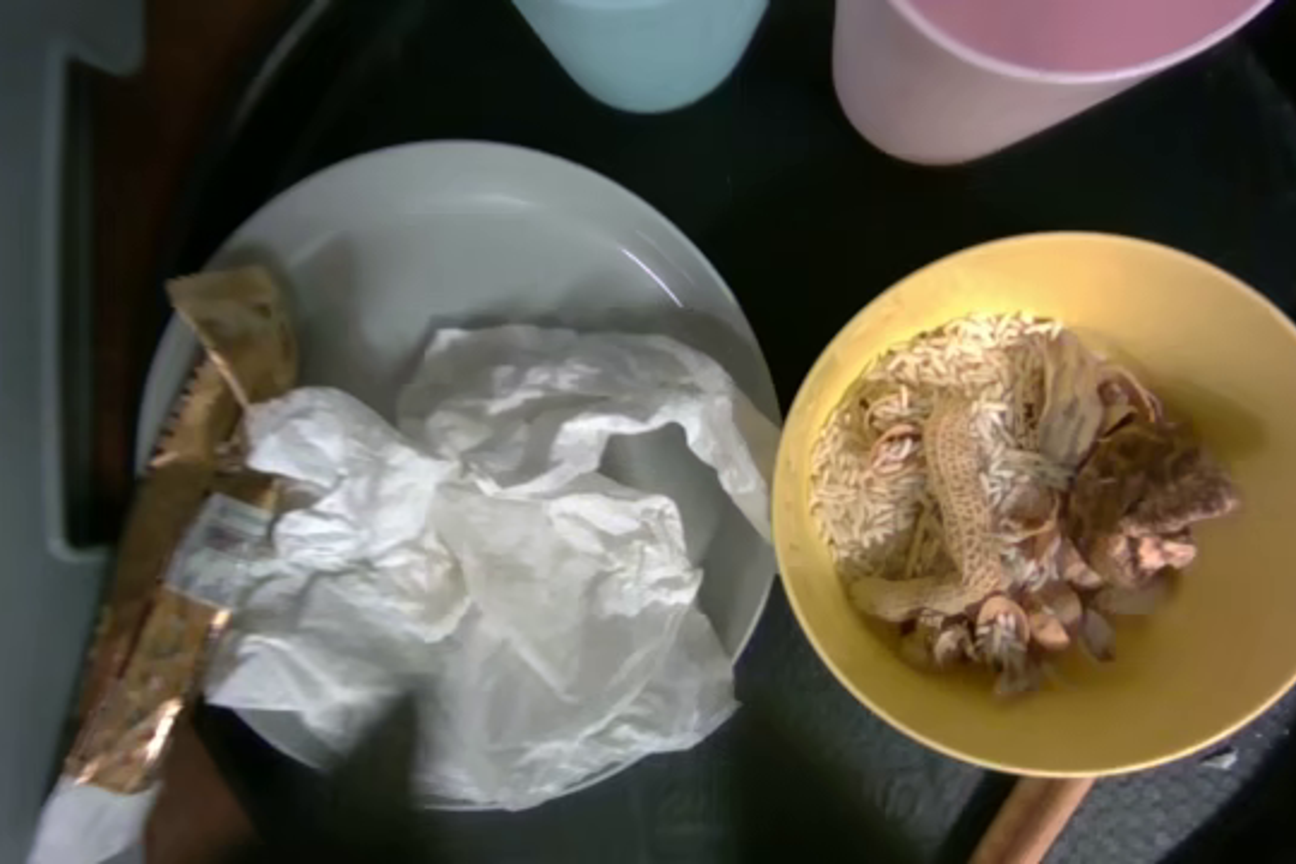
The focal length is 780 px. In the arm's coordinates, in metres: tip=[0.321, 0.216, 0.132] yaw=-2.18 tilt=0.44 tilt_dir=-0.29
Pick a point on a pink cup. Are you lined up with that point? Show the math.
Pink cup: pixel (966, 73)
Spot straight below the gripper: (634, 564)
Error right in the picture ≈ 0.063 m
Error up in the picture ≈ 0.100 m
Picture right, in the arm's axes = (cos(yaw), sin(yaw)) = (cos(-2.18), sin(-2.18)) = (-0.572, -0.820)
Picture up, in the arm's axes = (-sin(yaw), cos(yaw)) = (0.820, -0.572)
Move = error right * picture right + error up * picture up = 0.063 * (-0.572, -0.820) + 0.100 * (0.820, -0.572) = (0.046, -0.109) m
Target = tip + move = (0.321, 0.216) + (0.046, -0.109) = (0.367, 0.107) m
Distance to move = sqrt(0.046^2 + (-0.109)^2) = 0.118 m
Lined up (within 0.02 m)? 0.118 >= 0.02, so no
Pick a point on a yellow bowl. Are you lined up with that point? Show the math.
Yellow bowl: pixel (1158, 308)
Spot straight below the gripper: (634, 564)
Error right in the picture ≈ 0.117 m
Error up in the picture ≈ 0.062 m
Picture right, in the arm's axes = (cos(yaw), sin(yaw)) = (cos(-2.18), sin(-2.18)) = (-0.572, -0.820)
Picture up, in the arm's axes = (-sin(yaw), cos(yaw)) = (0.820, -0.572)
Move = error right * picture right + error up * picture up = 0.117 * (-0.572, -0.820) + 0.062 * (0.820, -0.572) = (-0.016, -0.131) m
Target = tip + move = (0.321, 0.216) + (-0.016, -0.131) = (0.305, 0.085) m
Distance to move = sqrt((-0.016)^2 + (-0.131)^2) = 0.132 m
Lined up (within 0.02 m)? 0.132 >= 0.02, so no
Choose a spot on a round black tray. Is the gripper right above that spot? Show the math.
Round black tray: pixel (1189, 166)
Spot straight below the gripper: (634, 564)
Error right in the picture ≈ 0.142 m
Error up in the picture ≈ 0.104 m
Picture right, in the arm's axes = (cos(yaw), sin(yaw)) = (cos(-2.18), sin(-2.18)) = (-0.572, -0.820)
Picture up, in the arm's axes = (-sin(yaw), cos(yaw)) = (0.820, -0.572)
Move = error right * picture right + error up * picture up = 0.142 * (-0.572, -0.820) + 0.104 * (0.820, -0.572) = (0.004, -0.176) m
Target = tip + move = (0.321, 0.216) + (0.004, -0.176) = (0.325, 0.040) m
Distance to move = sqrt(0.004^2 + (-0.176)^2) = 0.176 m
Lined up (within 0.02 m)? 0.176 >= 0.02, so no
